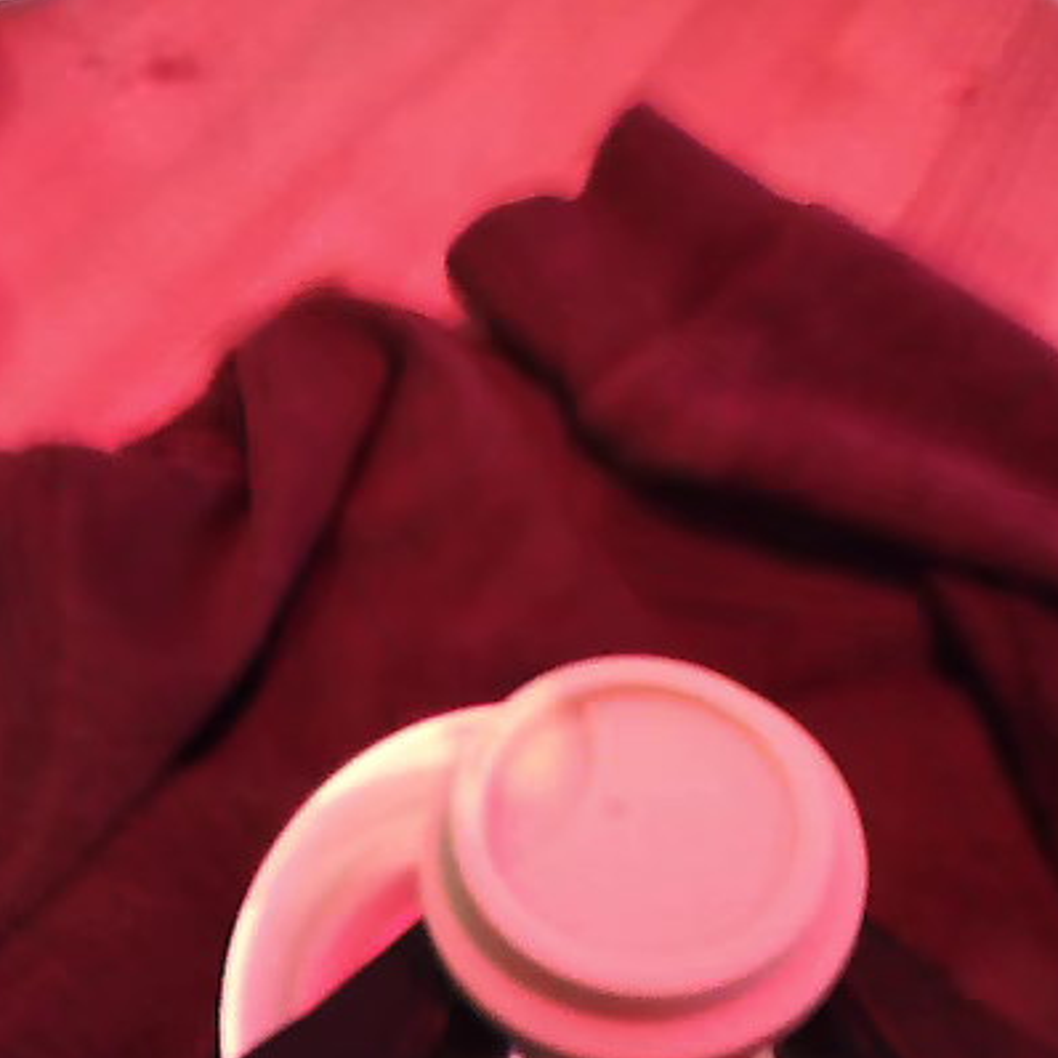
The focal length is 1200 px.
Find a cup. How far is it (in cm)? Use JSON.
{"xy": [644, 857], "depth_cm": 9.7}
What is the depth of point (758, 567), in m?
0.282
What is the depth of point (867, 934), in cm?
10.5
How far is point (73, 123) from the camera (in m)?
0.346
